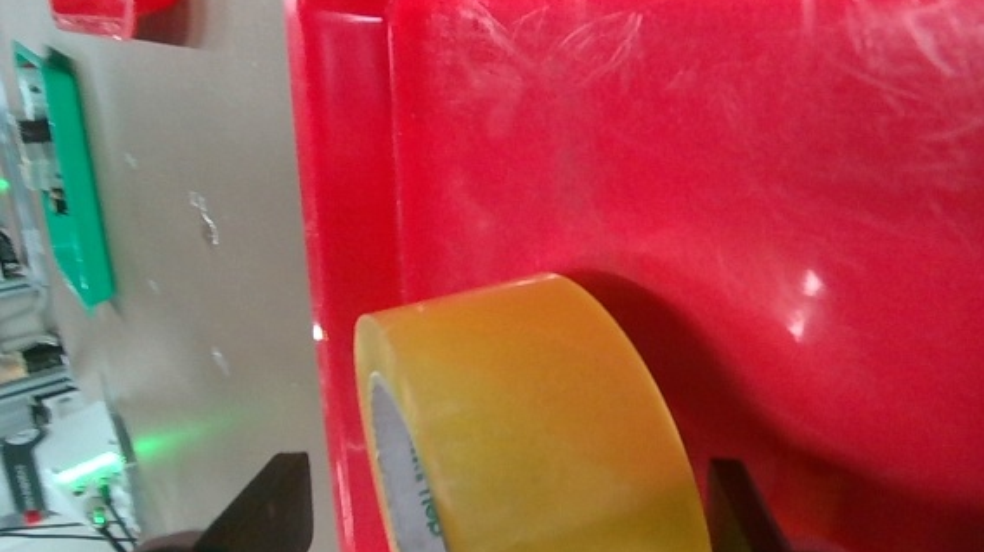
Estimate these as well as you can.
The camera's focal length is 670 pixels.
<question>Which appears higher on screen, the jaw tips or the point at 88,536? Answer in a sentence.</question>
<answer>The jaw tips are higher in the picture.</answer>
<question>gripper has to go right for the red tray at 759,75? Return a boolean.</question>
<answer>True</answer>
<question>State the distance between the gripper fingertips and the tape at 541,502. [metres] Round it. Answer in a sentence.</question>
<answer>Distance is 0.04 metres.</answer>
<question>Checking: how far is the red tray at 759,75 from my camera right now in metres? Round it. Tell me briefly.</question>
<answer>0.14 metres from the camera.</answer>
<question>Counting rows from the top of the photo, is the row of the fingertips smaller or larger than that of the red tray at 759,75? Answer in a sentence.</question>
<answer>The row number is larger for the fingertips.</answer>
